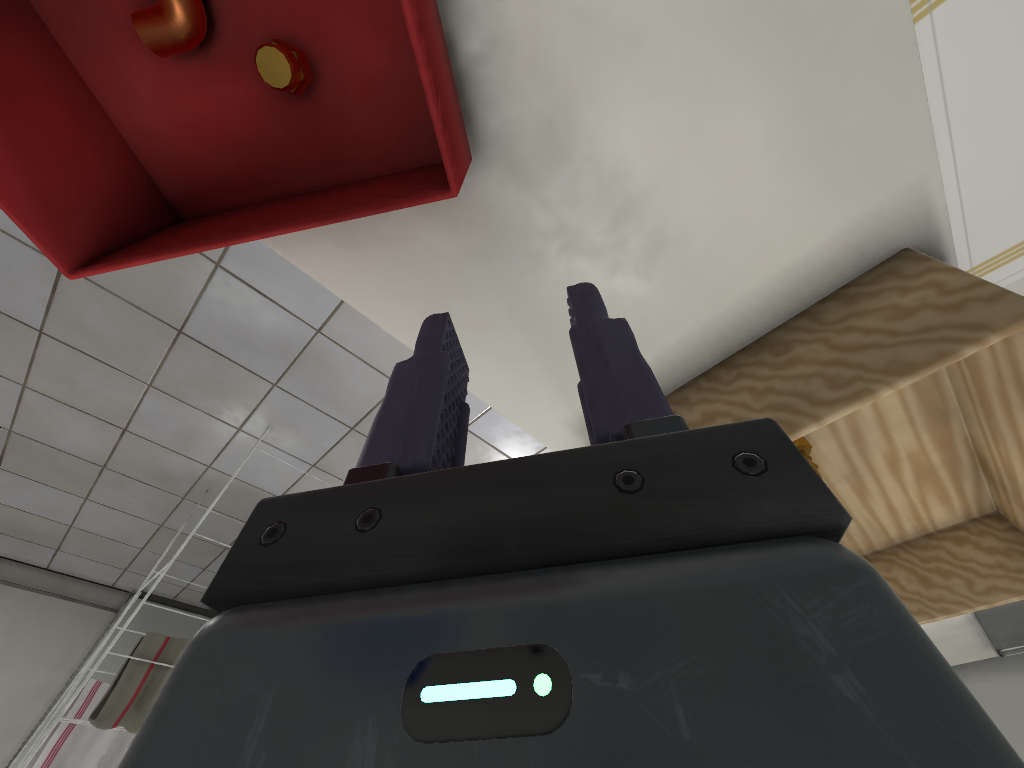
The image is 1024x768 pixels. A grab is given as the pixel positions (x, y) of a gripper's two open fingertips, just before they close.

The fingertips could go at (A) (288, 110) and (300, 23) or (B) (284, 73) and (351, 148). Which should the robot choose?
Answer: A

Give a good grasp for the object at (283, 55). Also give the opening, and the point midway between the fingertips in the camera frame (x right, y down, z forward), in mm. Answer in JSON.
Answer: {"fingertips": [[277, 10], [306, 121]], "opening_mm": 43, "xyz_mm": [-110, -158, 197]}

